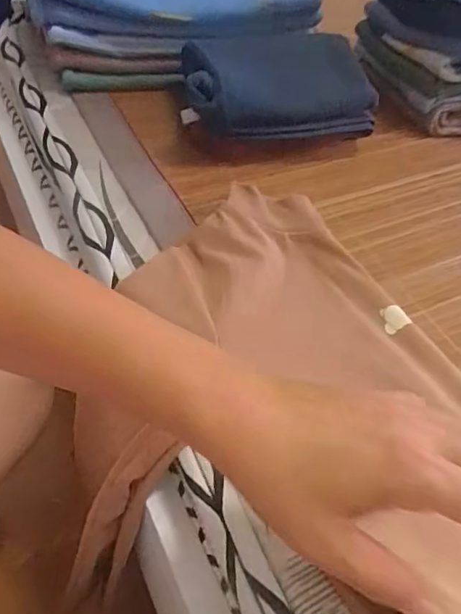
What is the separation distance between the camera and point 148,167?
57.3 cm

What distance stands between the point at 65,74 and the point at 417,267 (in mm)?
446

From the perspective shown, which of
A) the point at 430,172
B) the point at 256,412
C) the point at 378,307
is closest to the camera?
the point at 256,412

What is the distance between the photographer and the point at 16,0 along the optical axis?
72.8 centimetres

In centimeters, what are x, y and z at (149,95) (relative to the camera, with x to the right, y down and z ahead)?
(-10.2, -26.7, 65.4)

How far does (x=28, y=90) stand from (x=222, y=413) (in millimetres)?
544

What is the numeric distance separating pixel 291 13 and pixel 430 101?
204 mm

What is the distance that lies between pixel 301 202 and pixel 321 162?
12.3 centimetres

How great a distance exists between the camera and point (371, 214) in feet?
1.898

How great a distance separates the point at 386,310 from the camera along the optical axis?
0.475m

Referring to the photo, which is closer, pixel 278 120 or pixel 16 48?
pixel 278 120

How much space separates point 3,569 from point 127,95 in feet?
2.028

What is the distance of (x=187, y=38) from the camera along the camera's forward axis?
620 mm

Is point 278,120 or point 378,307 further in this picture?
point 278,120

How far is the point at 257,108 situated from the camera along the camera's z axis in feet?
1.871

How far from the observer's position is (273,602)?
1.105 ft

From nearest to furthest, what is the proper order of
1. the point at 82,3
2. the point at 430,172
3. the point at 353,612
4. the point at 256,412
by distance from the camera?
the point at 256,412 → the point at 353,612 → the point at 82,3 → the point at 430,172

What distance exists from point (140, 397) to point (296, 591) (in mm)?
182

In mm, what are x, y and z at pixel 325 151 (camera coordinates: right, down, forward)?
(106, -180, 619)

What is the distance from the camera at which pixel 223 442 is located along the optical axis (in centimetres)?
23.7

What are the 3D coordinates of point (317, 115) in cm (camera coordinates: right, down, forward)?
(9.4, -21.2, 59.2)

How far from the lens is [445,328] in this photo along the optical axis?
1.627ft
